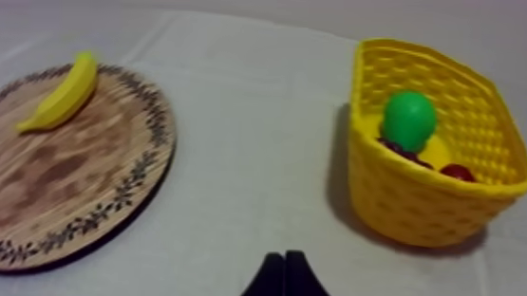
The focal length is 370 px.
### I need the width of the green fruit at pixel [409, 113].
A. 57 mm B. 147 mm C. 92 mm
A. 57 mm

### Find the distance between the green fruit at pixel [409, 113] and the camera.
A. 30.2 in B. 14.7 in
B. 14.7 in

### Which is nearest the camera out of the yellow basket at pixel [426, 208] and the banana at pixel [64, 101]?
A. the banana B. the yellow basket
B. the yellow basket

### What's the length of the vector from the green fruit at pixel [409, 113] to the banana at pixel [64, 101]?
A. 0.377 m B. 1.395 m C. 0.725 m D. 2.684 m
A. 0.377 m

